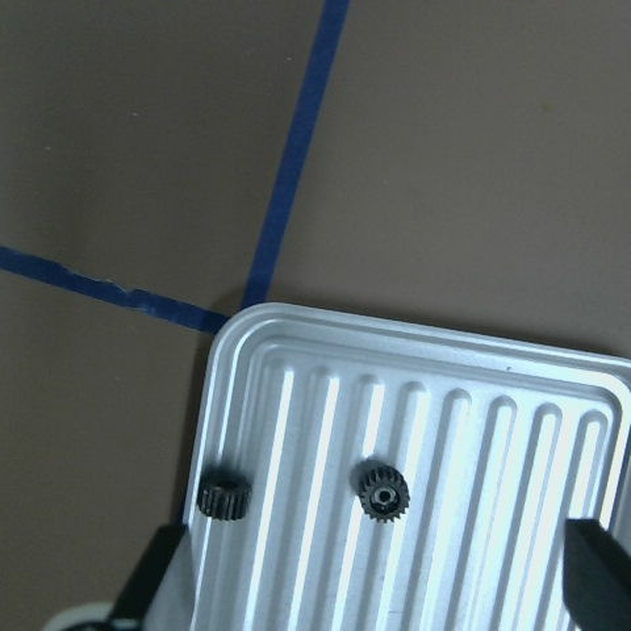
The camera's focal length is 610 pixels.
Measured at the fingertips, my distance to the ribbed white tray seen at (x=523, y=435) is 5 inches.
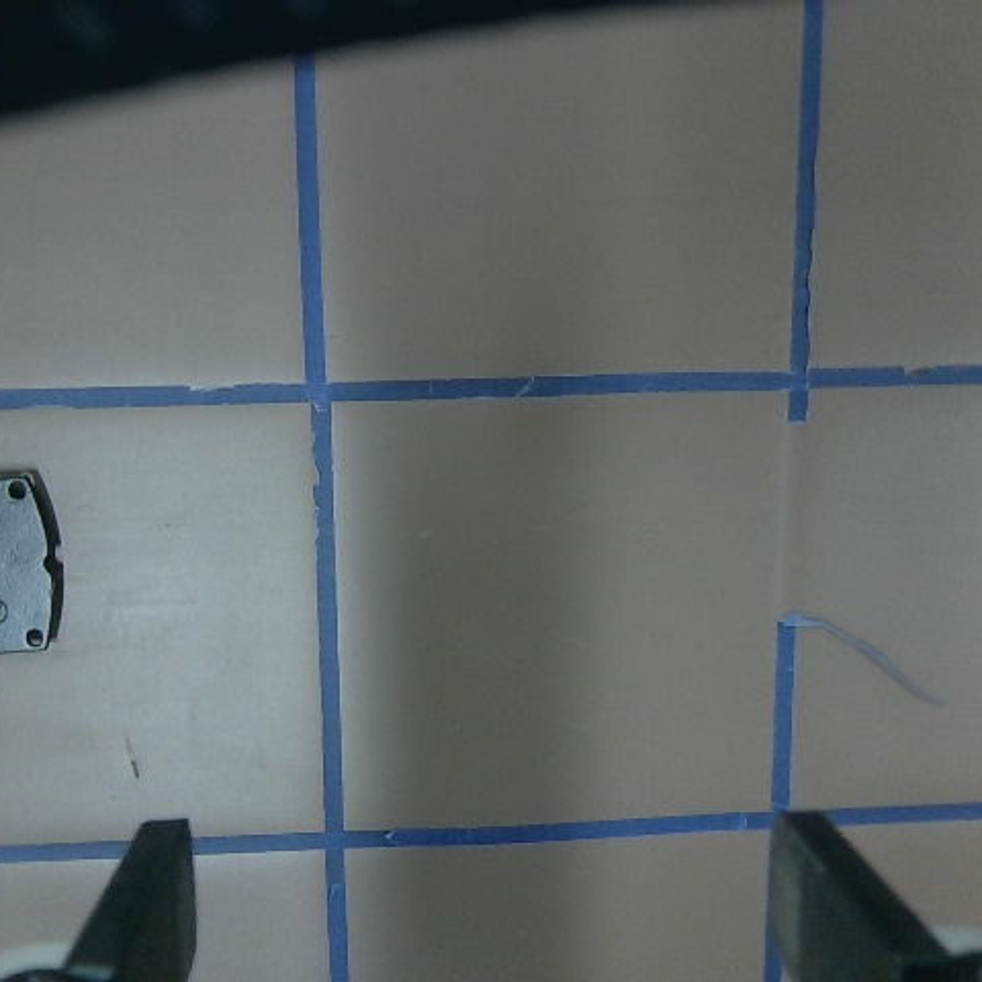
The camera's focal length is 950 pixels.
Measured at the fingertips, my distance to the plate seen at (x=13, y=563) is 15 inches.
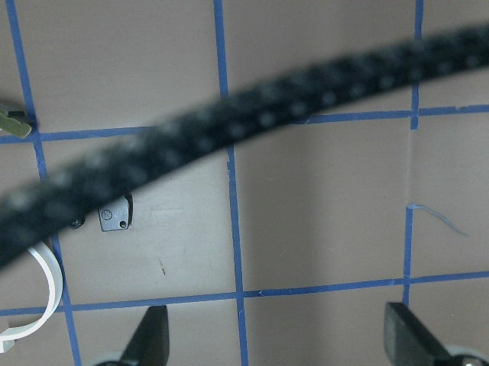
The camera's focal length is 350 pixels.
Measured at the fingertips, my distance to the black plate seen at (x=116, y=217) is 14 inches.
